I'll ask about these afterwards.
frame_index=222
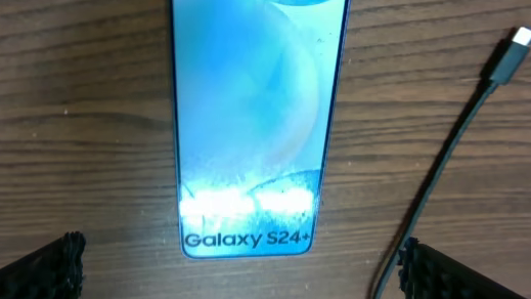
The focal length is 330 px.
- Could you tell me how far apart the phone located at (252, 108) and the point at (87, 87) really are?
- ~7.6 cm
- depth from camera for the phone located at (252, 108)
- That's 15.4 cm.
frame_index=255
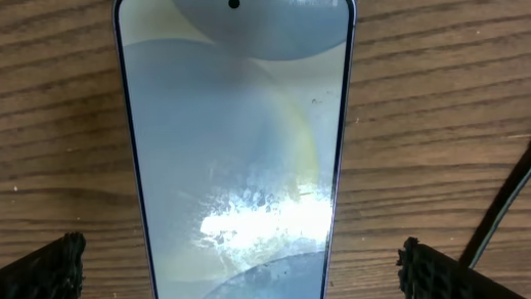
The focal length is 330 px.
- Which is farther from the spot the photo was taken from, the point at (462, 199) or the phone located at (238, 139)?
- The point at (462, 199) sits farther back.
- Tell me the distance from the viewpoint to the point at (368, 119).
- 12.7 cm from the camera.
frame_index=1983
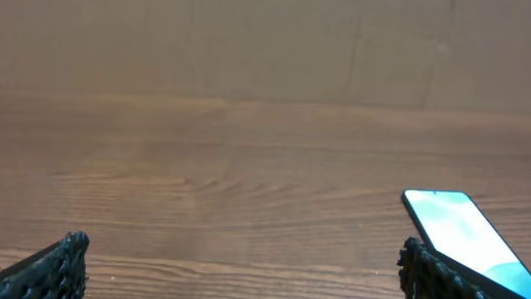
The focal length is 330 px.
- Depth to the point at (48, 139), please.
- I'd say 46.5 cm.
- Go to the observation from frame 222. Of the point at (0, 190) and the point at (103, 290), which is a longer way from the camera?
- The point at (103, 290) is farther.
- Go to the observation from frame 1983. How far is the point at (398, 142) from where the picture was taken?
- Around 51.7 cm.
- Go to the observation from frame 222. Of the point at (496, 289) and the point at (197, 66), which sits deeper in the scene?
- That's the point at (197, 66).
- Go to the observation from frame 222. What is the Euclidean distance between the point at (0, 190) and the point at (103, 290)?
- The distance is about 8.4 cm.
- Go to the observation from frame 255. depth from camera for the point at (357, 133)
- It's roughly 13.0 cm from the lens.
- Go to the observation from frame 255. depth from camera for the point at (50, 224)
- Maybe 13.4 cm.
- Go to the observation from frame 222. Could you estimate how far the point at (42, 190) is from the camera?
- Depth: 16.4 cm.
